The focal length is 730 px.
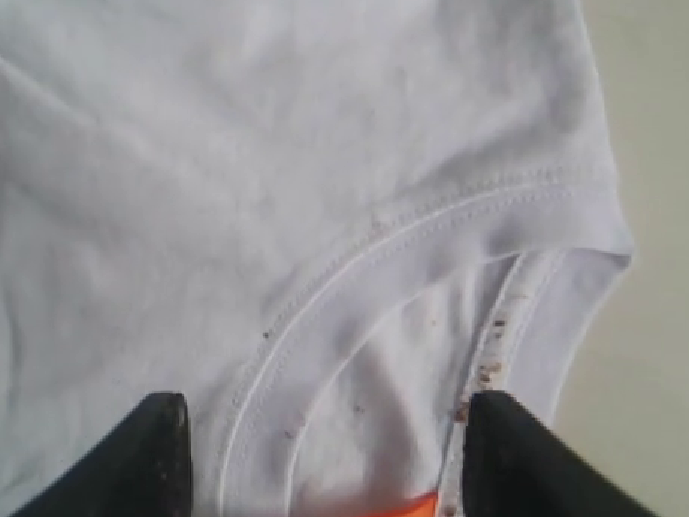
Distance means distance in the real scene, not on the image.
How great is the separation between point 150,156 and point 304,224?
44 mm

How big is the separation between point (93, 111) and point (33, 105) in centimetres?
1.5

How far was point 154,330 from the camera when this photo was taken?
0.193 meters

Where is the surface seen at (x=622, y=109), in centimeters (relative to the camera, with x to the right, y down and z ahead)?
(7.0, -3.8, 18.9)

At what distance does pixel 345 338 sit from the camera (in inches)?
7.58

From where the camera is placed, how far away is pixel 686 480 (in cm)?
20.0

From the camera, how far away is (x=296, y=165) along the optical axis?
0.189 metres

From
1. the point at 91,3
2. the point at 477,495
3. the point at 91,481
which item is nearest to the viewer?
the point at 91,481

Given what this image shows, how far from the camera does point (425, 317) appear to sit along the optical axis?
195 millimetres

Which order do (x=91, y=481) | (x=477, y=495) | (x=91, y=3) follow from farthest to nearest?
1. (x=91, y=3)
2. (x=477, y=495)
3. (x=91, y=481)

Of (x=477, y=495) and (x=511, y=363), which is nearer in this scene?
(x=477, y=495)

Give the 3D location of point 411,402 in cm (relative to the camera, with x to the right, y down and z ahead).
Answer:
(1.8, 3.8, 19.5)

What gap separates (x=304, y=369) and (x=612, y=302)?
82 mm

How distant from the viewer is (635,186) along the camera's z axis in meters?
0.191

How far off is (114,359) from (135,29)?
86 millimetres

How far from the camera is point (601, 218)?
0.617 ft

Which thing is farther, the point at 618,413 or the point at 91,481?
the point at 618,413

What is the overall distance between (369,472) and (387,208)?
0.232 ft

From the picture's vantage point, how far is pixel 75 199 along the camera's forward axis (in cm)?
18.9

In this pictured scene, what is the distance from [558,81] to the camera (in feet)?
0.613

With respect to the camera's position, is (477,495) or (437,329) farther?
(437,329)

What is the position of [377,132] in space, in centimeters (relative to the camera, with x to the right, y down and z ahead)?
(0.8, -3.2, 18.9)
